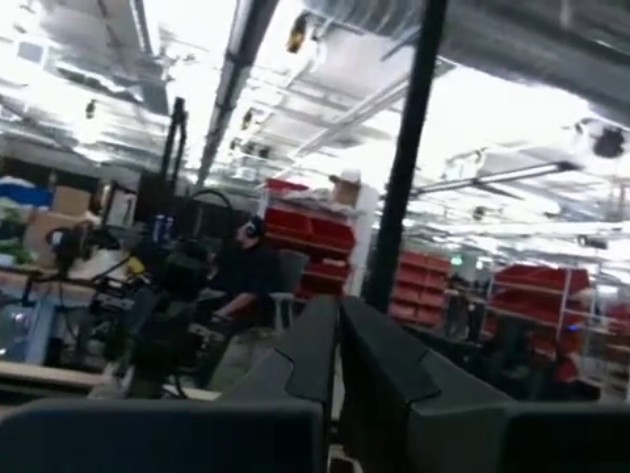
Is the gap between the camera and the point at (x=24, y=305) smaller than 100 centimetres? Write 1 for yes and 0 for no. 0
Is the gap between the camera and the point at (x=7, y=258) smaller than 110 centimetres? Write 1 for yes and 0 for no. 0
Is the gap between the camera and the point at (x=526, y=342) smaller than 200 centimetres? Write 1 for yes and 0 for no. 1
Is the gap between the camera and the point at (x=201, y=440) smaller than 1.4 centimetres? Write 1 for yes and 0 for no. 0
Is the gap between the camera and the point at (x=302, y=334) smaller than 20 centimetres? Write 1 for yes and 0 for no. 1
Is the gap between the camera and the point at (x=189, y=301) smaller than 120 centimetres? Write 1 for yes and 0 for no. 1
